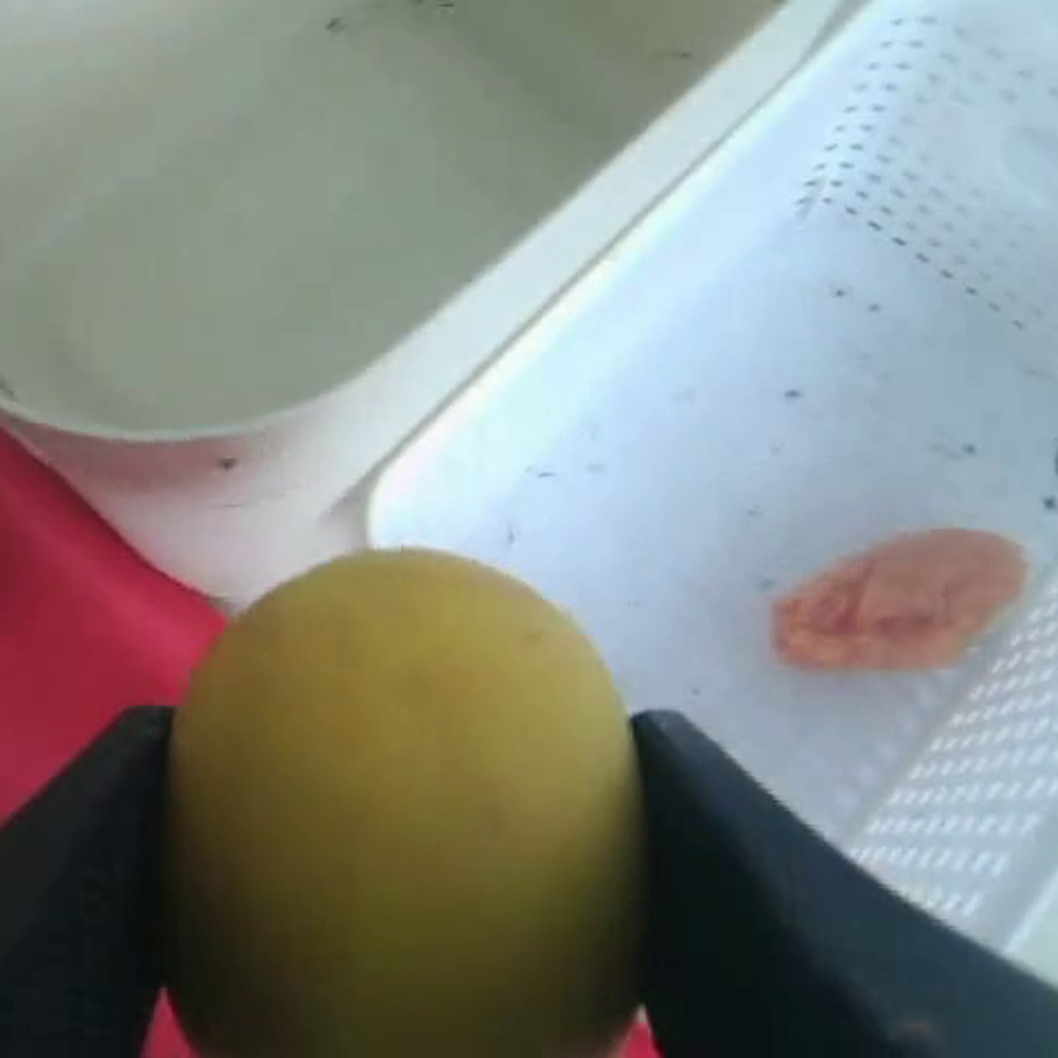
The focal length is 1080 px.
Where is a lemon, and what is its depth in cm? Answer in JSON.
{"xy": [404, 792], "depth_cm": 9.4}
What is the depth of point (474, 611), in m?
0.106
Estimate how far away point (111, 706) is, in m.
0.289
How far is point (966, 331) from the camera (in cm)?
33.3
